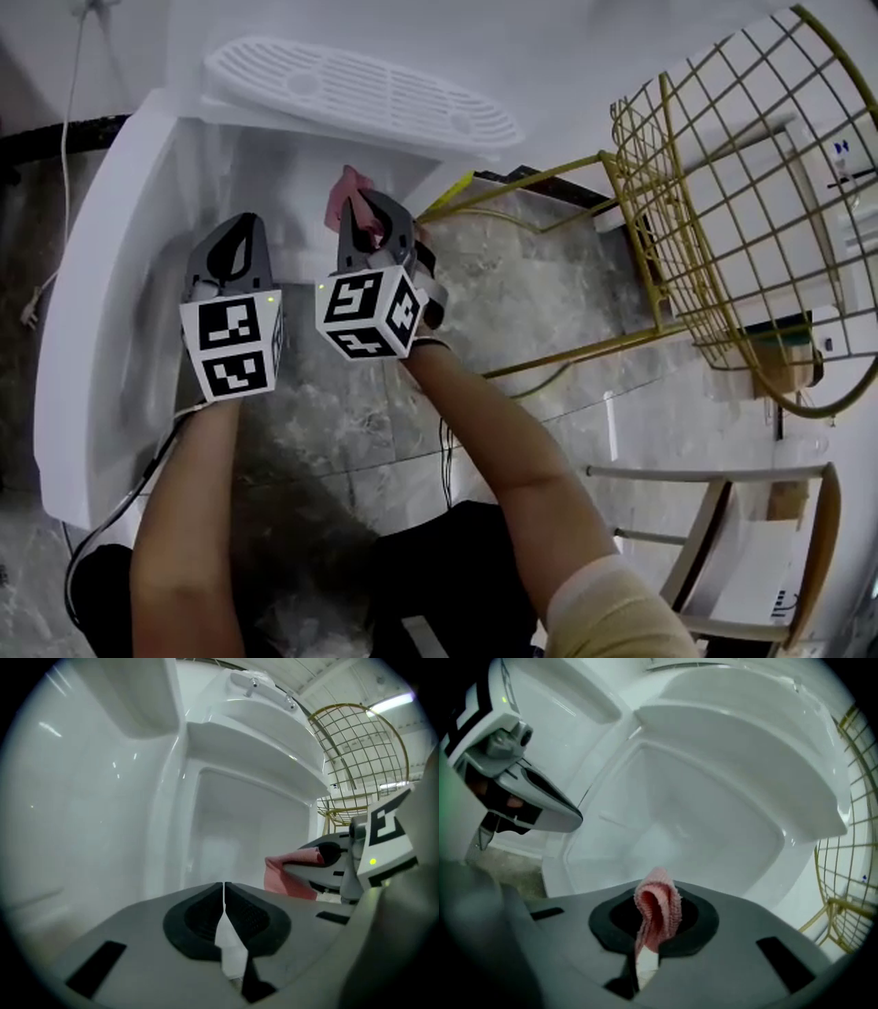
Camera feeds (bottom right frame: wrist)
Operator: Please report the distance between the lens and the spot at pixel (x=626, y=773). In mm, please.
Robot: About 164 mm from the camera.
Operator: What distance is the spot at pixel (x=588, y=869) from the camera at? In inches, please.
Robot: Somewhere near 8.7 in.
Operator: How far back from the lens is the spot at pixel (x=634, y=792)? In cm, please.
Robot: The camera is 20.4 cm from the spot at pixel (x=634, y=792).
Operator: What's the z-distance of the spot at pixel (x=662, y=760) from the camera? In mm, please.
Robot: Depth: 152 mm.
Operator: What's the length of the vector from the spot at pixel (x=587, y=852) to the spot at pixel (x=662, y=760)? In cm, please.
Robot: Roughly 26.3 cm.
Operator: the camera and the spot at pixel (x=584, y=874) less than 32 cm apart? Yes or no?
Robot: Yes.
